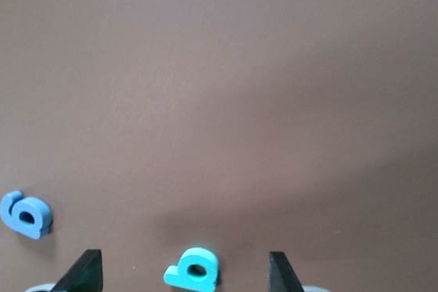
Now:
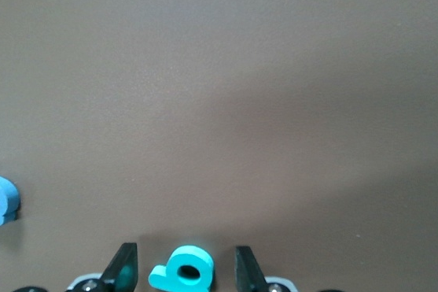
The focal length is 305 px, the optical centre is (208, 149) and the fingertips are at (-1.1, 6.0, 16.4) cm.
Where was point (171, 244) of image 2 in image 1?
[181, 247]
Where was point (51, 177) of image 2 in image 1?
[77, 195]
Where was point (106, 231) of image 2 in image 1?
[126, 238]
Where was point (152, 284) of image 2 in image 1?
[166, 282]
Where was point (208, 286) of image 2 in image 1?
[214, 281]
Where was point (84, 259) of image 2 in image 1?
[109, 263]
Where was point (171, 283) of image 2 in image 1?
[182, 280]
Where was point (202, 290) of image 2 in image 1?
[209, 285]
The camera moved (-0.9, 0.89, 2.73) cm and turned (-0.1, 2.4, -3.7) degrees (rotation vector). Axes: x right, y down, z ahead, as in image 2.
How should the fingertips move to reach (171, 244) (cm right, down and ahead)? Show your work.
Same point in image 1: (181, 247)
Lens distortion: small
Corrected for the turn = (181, 247) rotated by (0.1, -2.4, 3.7) degrees = (162, 245)
Parallax in x = 162 - 171 = -9 px, too small to triangulate
Depth by eye ≈ 15.9 cm
Right of the camera = (x - centre x) * depth / focal length = (171 - 208) * 15.9 / 305 = -1.9 cm
Down from the camera = (y - centre y) * depth / focal length = (244 - 149) * 15.9 / 305 = 5.0 cm
From the fingertips = (right, down, depth) - fingertips = (-1.9, 5.0, 15.9) - (-1.1, 6.0, 16.4) = (-0.8, -1.0, -0.5) cm
Would closing now pinch that exact spot? maybe
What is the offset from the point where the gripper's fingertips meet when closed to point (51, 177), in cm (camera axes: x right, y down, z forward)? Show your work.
Same point in image 1: (77, 195)
Lens distortion: small
Corrected for the turn = (77, 195) rotated by (0.1, -2.4, 3.7) degrees = (59, 186)
Parallax in y = 186 - 177 = 9 px, too small to triangulate
Depth by eye ≈ 16.6 cm
Right of the camera = (x - centre x) * depth / focal length = (51 - 208) * 16.6 / 305 = -8.5 cm
Down from the camera = (y - centre y) * depth / focal length = (177 - 149) * 16.6 / 305 = 1.5 cm
From the fingertips = (right, down, depth) - fingertips = (-8.5, 1.5, 16.6) - (-1.1, 6.0, 16.4) = (-7.4, -4.5, 0.2) cm
Would closing now pinch that exact spot? no
